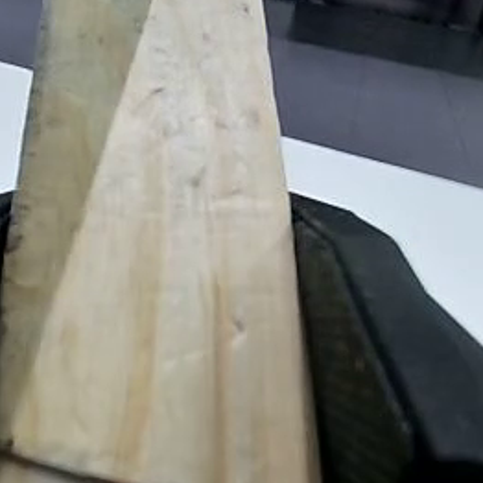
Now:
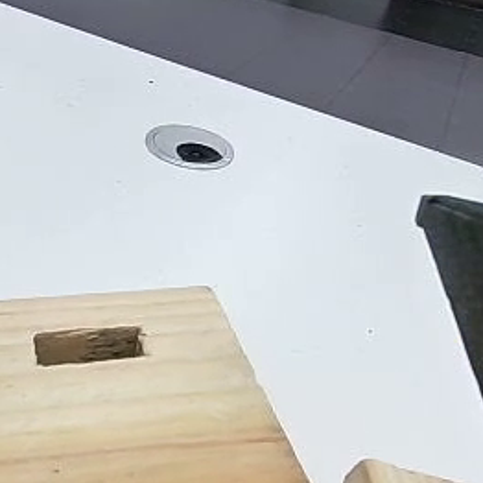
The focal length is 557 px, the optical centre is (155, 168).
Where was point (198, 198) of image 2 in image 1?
hidden
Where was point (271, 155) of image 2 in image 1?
hidden
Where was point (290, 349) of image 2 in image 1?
hidden
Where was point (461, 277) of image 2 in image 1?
on the gripper
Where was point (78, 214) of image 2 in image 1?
out of view
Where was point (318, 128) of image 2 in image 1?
hidden
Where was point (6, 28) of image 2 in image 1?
out of view
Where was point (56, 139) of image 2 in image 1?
out of view
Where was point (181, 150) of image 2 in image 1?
hidden
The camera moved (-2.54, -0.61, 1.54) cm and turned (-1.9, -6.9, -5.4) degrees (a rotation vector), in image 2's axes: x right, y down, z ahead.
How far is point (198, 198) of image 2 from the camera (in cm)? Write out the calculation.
Same point in image 1: hidden, so can't triangulate
Depth ~ 29.6 cm
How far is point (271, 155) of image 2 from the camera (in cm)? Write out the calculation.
Same point in image 1: hidden, so can't triangulate
Depth ~ 34.7 cm
